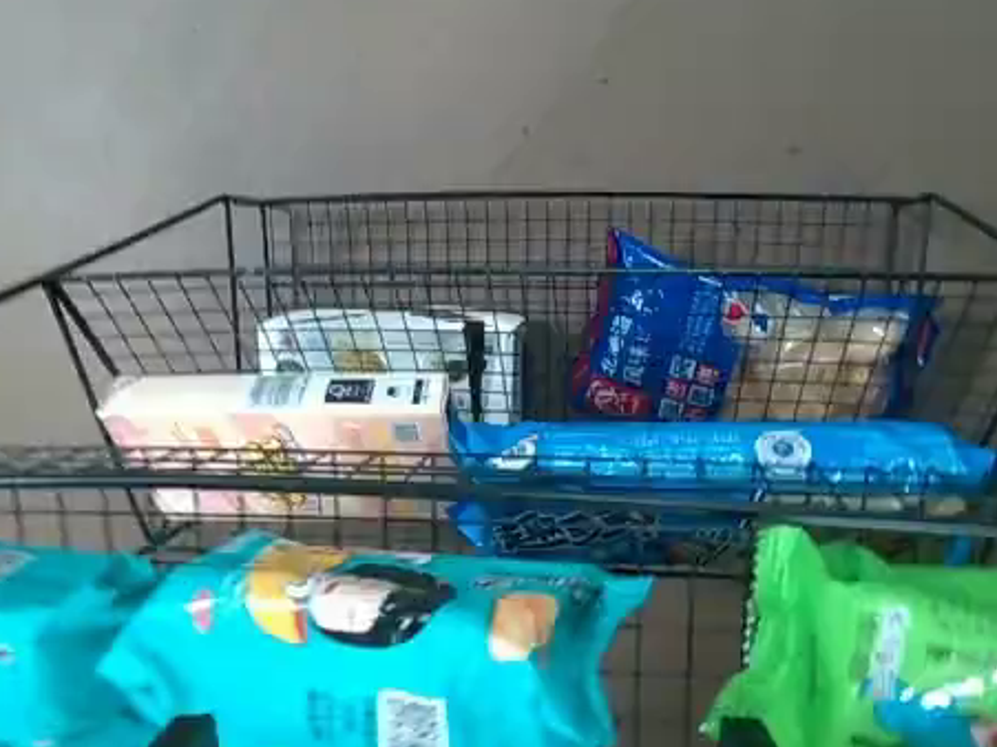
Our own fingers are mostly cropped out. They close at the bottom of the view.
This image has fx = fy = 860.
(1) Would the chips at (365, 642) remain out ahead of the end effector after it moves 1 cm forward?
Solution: yep
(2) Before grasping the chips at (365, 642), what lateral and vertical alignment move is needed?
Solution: 2.4 cm left and 0.8 cm up
